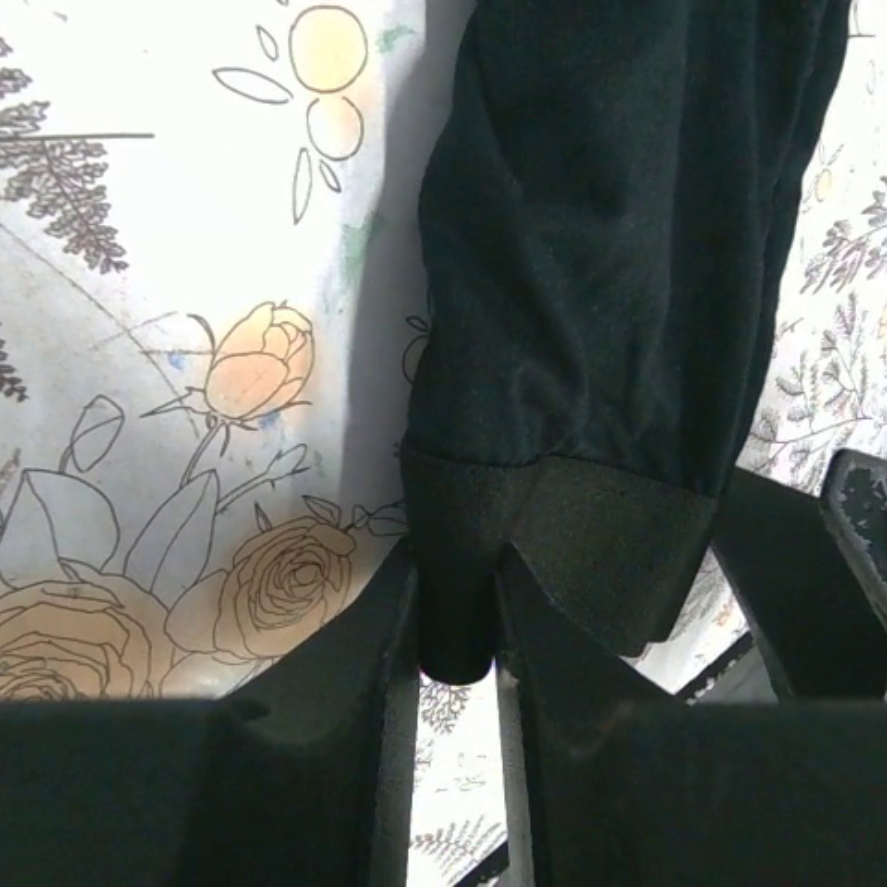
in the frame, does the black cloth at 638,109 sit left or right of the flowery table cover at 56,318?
right

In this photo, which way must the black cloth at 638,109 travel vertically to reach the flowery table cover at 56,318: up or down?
down

